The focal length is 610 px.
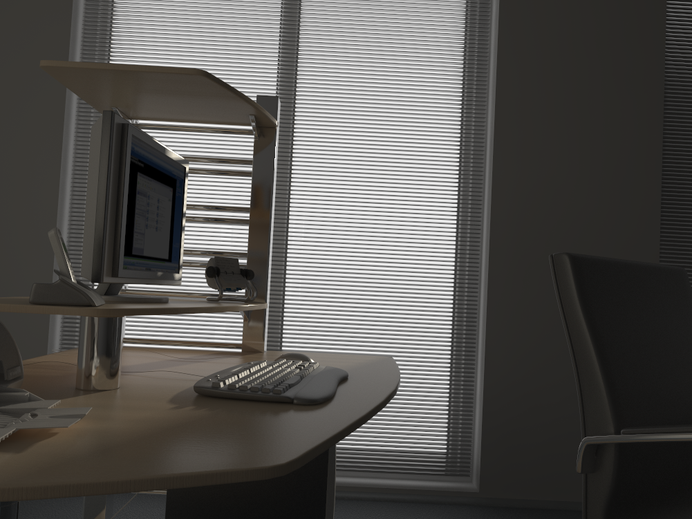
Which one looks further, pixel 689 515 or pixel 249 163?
pixel 249 163

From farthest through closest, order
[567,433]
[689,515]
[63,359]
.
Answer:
[567,433] → [63,359] → [689,515]

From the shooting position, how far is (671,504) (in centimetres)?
128

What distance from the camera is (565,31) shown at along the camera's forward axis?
9.55 ft

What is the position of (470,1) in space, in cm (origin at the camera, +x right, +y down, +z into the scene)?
(62, -129, 307)

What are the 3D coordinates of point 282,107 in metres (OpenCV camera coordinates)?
(-0.31, -0.73, 2.96)

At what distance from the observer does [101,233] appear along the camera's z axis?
4.32 ft

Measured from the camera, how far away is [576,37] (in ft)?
9.54

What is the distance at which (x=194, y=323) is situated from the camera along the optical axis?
299 centimetres

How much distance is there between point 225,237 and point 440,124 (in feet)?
3.81

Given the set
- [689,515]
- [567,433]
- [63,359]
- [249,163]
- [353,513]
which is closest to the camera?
[689,515]

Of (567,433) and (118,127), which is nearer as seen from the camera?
(118,127)

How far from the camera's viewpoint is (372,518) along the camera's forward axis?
255 cm

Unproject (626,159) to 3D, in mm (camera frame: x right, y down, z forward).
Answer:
(1320, -468, 2887)

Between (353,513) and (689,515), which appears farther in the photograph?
(353,513)

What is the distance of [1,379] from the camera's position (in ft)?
3.28

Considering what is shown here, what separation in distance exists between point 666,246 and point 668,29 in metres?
1.06

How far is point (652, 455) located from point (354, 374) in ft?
2.26

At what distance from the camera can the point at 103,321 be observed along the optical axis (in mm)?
1160

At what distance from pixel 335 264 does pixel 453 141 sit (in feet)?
2.71

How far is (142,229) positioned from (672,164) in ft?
8.43

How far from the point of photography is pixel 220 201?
119 inches

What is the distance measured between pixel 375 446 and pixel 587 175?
5.28 ft
